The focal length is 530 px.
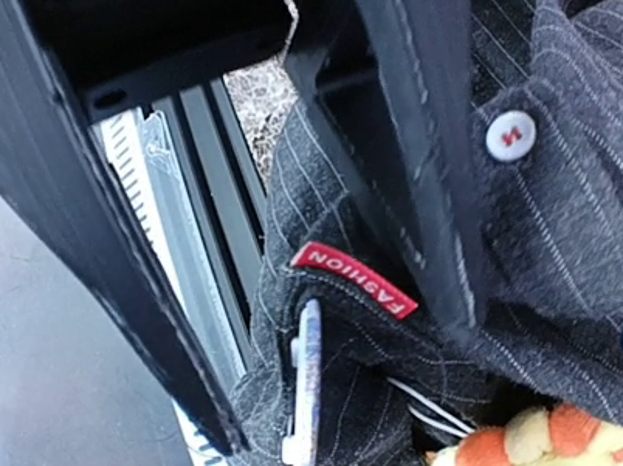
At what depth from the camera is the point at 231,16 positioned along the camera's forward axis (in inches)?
3.87

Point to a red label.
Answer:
(354, 279)

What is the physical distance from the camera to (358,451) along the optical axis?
0.411 feet

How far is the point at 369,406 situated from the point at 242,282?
8.65 inches

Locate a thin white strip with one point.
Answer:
(309, 376)

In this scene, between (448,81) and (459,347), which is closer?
(448,81)

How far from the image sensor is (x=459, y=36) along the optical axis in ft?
0.248

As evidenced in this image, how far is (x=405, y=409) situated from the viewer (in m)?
0.135

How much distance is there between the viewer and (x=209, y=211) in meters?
0.362

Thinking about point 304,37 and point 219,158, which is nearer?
point 304,37

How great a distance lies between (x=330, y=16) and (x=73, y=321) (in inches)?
16.00

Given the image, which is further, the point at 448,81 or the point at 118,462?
the point at 118,462

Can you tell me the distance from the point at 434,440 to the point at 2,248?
51.0 cm

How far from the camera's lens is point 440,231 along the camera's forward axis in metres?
0.089

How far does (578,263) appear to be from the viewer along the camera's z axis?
0.104 meters

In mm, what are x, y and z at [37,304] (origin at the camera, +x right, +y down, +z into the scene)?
(-257, 68, 452)

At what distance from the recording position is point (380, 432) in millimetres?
129

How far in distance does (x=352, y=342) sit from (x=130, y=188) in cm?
32.8

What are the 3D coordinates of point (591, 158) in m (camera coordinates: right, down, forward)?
(0.063, -0.016, 0.107)
